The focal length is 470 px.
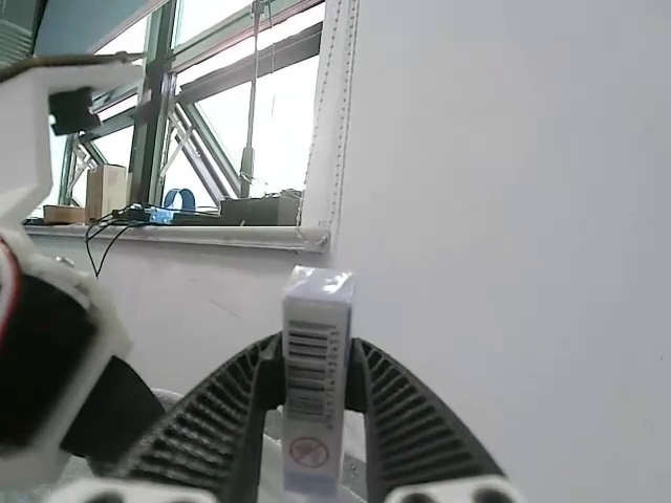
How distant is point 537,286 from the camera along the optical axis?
17.48 inches

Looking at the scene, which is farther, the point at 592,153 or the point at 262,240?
the point at 262,240

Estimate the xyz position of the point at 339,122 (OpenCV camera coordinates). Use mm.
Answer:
(-7, -171, 620)

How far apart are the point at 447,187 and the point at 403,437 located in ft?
1.447

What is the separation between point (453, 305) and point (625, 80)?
255mm

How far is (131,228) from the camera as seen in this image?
3.320ft

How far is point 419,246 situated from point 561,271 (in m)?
0.148

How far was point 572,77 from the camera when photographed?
0.431 meters

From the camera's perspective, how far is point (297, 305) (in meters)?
0.116

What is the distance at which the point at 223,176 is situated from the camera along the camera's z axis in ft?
3.688

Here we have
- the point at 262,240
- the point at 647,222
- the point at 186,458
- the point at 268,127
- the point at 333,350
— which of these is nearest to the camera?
the point at 186,458

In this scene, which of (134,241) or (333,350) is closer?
(333,350)

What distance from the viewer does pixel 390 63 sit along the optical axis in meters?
0.573

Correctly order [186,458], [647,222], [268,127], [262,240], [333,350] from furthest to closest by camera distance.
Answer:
[268,127] > [262,240] > [647,222] > [333,350] > [186,458]

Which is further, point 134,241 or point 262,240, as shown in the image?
point 134,241

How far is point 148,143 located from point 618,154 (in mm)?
1197

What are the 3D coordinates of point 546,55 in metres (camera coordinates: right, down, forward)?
(0.191, -0.187, 0.448)

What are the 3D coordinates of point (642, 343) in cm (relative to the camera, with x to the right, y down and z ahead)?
(24.3, 7.4, 38.7)

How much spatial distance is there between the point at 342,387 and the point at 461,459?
44 millimetres

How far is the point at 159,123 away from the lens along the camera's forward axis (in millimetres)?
1288

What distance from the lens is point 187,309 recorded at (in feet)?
2.784

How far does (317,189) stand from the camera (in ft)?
2.088
